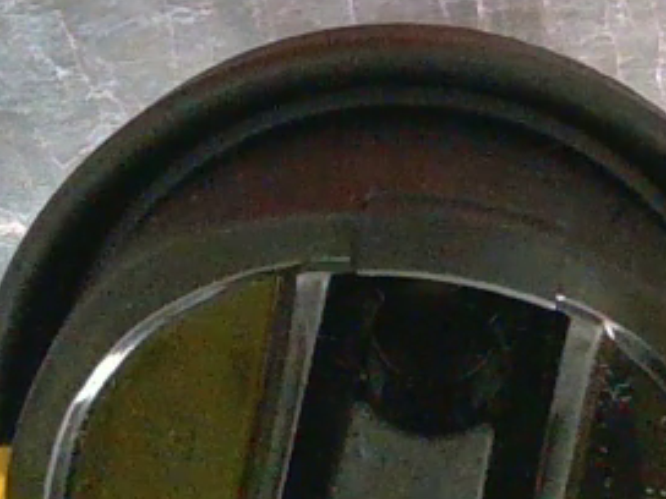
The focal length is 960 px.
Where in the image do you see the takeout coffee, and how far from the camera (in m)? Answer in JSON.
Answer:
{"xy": [395, 424], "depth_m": 0.084}

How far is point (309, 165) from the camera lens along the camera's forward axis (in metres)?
0.083

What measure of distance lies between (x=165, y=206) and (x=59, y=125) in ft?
0.455

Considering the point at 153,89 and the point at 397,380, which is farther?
the point at 153,89

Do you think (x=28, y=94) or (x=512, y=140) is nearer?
(x=512, y=140)

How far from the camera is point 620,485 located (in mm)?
82

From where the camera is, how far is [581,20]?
0.190 meters

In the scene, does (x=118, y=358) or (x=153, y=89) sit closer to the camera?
(x=118, y=358)

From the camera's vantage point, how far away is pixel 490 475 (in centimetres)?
8.5

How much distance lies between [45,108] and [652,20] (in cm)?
13.3

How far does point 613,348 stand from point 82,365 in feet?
0.142

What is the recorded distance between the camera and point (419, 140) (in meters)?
0.085

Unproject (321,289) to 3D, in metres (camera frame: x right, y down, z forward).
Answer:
(-0.001, 0.003, 0.080)

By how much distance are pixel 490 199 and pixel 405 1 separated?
0.127m

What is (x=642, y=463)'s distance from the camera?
0.081 m

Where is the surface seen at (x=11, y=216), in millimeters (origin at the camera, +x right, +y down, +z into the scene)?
(-73, -8, 225)

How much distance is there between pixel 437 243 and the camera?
0.074 m

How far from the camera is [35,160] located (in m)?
0.220
